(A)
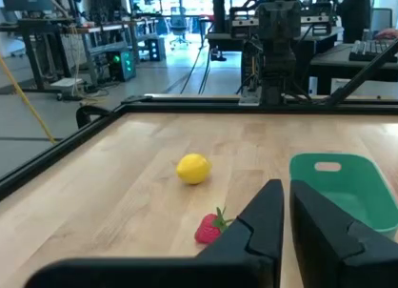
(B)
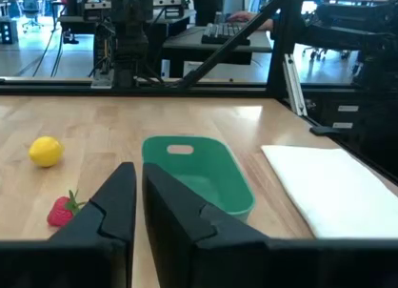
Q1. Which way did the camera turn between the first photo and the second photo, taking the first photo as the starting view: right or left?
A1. right

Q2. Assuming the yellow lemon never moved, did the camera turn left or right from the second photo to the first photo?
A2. left

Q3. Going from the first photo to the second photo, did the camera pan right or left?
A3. right

